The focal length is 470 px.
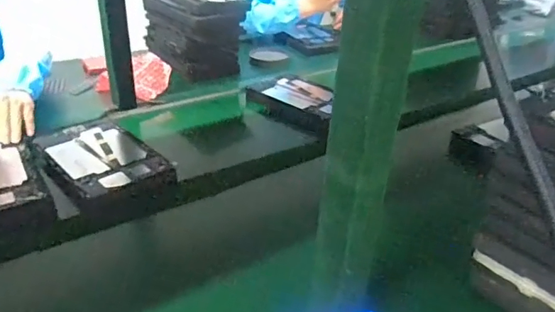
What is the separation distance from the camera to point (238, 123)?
124.6 cm

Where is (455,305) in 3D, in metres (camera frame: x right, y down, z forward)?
(0.223, 0.188, 0.592)

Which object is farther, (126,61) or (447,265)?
(126,61)

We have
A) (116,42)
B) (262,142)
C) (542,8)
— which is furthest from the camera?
(542,8)

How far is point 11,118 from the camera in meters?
0.843

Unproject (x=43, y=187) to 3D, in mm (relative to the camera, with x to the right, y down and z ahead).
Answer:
(-359, 48, 725)

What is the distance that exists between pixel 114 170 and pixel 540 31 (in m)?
1.878

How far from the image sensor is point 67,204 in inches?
28.20

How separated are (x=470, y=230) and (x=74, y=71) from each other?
982mm

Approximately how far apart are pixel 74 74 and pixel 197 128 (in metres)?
0.325

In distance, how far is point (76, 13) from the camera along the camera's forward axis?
1159mm

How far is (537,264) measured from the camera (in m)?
0.538

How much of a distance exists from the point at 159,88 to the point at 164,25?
11.37 inches

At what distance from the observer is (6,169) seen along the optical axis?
768 millimetres

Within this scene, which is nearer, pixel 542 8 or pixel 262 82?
pixel 262 82

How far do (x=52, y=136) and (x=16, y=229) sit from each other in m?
0.226

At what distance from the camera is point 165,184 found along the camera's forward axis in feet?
2.582

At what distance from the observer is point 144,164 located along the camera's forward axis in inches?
31.53

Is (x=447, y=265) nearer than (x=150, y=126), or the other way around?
(x=447, y=265)

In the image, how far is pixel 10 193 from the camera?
0.708 metres

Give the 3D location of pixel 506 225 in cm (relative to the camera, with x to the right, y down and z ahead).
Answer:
(27.1, 8.2, 55.9)

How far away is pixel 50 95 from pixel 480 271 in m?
0.921

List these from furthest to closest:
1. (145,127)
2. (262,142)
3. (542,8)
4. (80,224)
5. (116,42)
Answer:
(542,8) > (262,142) > (145,127) > (116,42) > (80,224)
